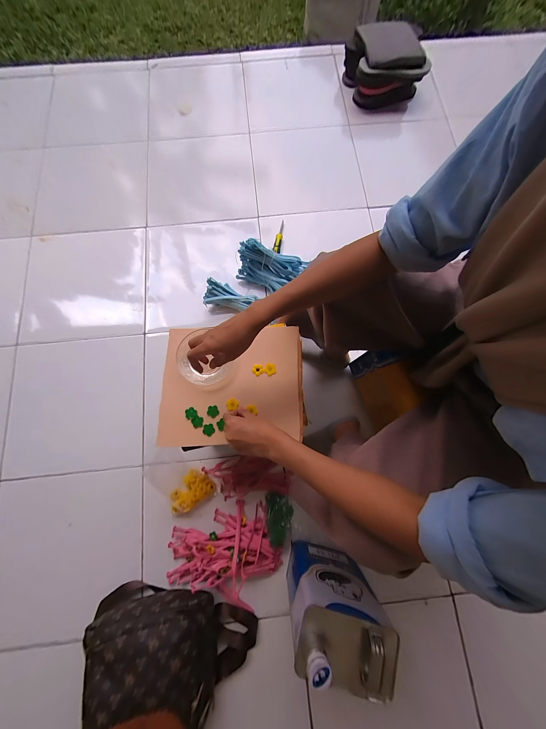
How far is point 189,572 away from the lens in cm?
61.5

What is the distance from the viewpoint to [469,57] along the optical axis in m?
0.99

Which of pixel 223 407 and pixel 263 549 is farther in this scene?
pixel 263 549

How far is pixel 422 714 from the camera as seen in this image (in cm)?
64.7

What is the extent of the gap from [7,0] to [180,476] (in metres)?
2.60

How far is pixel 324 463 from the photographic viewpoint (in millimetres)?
333

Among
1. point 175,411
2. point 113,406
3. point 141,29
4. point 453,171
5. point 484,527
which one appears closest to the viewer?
point 484,527

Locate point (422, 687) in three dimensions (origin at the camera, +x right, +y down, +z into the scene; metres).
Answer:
(0.423, 0.912, 0.693)

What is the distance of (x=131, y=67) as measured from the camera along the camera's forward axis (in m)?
0.98

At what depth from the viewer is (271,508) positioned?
0.63 meters

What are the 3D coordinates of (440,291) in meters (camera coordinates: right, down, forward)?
(0.256, -0.112, 0.375)

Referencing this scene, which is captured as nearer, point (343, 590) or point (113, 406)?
point (343, 590)

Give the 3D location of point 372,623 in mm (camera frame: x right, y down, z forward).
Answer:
(174, 452, 428)

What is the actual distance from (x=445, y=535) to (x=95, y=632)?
722 millimetres

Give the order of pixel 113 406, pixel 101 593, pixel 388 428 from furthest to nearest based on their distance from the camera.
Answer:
pixel 113 406, pixel 101 593, pixel 388 428

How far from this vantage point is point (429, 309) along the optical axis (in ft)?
1.26

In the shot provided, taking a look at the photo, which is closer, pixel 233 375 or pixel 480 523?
pixel 480 523

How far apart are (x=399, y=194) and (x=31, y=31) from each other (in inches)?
82.43

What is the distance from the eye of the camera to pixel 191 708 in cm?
47.3

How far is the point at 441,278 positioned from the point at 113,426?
0.95 metres

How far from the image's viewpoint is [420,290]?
1.225 ft

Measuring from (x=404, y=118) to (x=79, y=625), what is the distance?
1914 millimetres

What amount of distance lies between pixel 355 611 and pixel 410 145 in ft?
5.21
